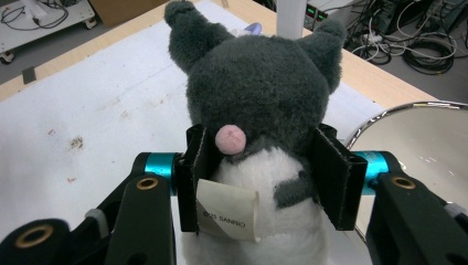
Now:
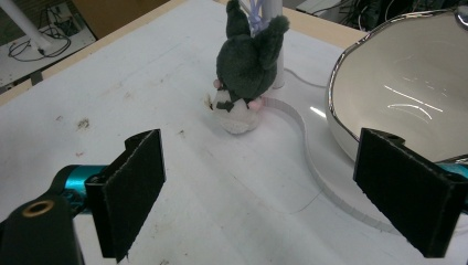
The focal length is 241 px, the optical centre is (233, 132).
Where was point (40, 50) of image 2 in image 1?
[35, 19]
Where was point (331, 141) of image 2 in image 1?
hidden
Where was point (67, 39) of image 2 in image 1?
[65, 10]
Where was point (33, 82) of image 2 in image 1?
[25, 80]
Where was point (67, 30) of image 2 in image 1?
[65, 0]
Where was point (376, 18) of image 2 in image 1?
[388, 22]
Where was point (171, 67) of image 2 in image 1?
[173, 86]
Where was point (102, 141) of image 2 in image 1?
[95, 167]
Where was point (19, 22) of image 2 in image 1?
out of view
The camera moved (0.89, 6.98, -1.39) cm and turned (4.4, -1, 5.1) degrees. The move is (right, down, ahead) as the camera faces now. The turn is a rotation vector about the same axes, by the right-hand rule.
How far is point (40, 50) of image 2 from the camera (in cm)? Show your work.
In image 1: (35, 19)
Lens distortion: small
Corrected for the turn = (35, 19) rotated by (-4.4, 1, -5.1) degrees = (40, 59)
Shift in y = 59 - 50 = 9 px, too small to triangulate
Estimated depth: about 171.3 cm
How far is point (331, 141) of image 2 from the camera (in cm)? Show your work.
In image 1: hidden, so can't triangulate
Estimated depth: about 23.7 cm
